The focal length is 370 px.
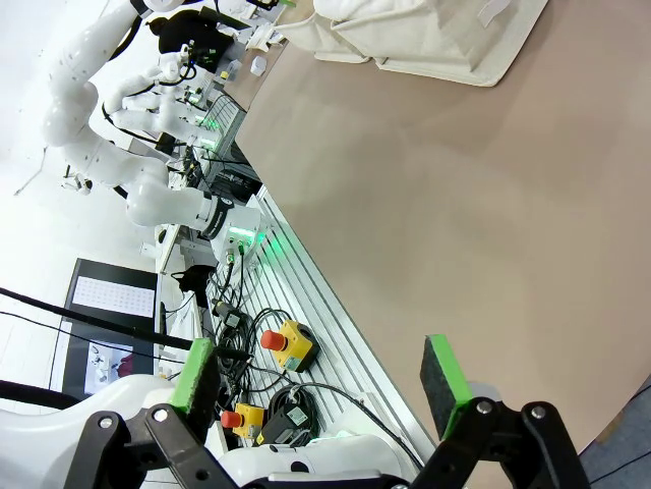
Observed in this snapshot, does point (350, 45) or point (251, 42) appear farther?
point (251, 42)

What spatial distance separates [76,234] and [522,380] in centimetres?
450.6

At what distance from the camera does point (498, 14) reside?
0.334 meters

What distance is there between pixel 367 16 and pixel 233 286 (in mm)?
881

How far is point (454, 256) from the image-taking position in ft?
1.174

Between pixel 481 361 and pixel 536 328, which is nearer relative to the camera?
pixel 536 328

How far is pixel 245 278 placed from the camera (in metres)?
1.067

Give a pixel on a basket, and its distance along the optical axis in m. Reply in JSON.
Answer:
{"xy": [428, 40], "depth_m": 0.351}

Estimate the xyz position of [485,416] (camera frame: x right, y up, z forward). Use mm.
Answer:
(44, -45, 89)

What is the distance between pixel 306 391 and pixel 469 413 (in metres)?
0.651

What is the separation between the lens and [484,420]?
3.46 inches

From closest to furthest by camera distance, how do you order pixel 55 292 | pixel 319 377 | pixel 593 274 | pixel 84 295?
1. pixel 593 274
2. pixel 319 377
3. pixel 84 295
4. pixel 55 292

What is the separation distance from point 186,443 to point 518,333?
0.281 meters

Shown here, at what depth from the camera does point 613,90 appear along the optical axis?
24.8 centimetres

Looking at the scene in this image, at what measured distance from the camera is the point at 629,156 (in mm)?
230

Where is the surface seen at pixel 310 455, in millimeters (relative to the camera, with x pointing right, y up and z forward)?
(-22, -271, 443)

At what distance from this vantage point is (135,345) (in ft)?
3.621

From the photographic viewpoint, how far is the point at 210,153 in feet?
6.412
